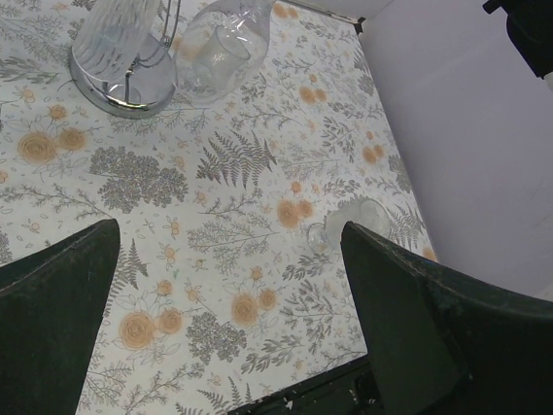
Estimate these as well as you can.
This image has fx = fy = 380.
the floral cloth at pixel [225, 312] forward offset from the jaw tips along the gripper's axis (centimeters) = 11
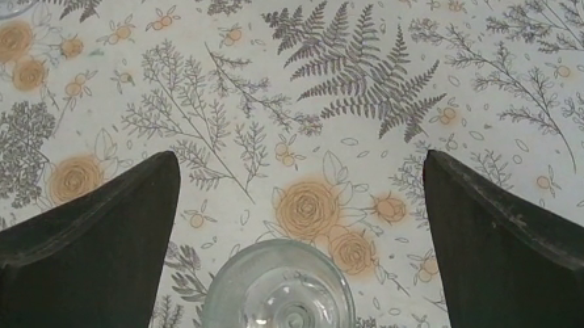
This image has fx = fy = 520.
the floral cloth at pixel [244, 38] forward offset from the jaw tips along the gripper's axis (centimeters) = 22
